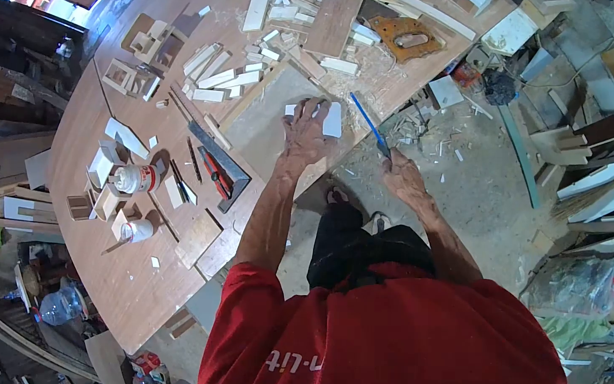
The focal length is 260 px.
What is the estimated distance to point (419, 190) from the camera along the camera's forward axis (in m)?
0.439

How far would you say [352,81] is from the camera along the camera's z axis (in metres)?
0.548

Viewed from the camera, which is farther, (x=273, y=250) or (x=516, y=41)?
(x=516, y=41)

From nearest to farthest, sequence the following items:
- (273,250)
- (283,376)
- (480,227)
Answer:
1. (283,376)
2. (273,250)
3. (480,227)

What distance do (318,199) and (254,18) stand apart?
953mm

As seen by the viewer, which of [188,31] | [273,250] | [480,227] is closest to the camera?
[273,250]

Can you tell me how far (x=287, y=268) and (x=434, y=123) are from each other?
3.645ft

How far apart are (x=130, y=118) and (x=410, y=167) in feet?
2.894

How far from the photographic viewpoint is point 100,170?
0.685 meters

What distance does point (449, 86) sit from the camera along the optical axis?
3.608ft

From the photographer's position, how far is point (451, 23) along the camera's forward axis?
431mm

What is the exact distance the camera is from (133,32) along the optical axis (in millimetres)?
551

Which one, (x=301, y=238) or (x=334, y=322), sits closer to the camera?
(x=334, y=322)

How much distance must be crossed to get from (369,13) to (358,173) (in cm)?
86.4

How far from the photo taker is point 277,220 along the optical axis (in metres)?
0.412

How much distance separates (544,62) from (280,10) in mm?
1479

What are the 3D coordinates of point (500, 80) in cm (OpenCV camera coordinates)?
(107.6, -63.7, 105.5)

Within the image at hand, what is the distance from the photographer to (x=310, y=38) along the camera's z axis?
0.541 metres

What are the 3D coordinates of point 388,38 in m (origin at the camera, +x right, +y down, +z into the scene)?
(0.183, -0.355, 0.500)

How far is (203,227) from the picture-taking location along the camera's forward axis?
0.648 m

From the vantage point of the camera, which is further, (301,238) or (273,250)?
(301,238)

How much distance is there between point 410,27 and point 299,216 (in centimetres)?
107.1

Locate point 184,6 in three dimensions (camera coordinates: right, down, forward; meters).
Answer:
(-0.444, -0.656, 0.667)
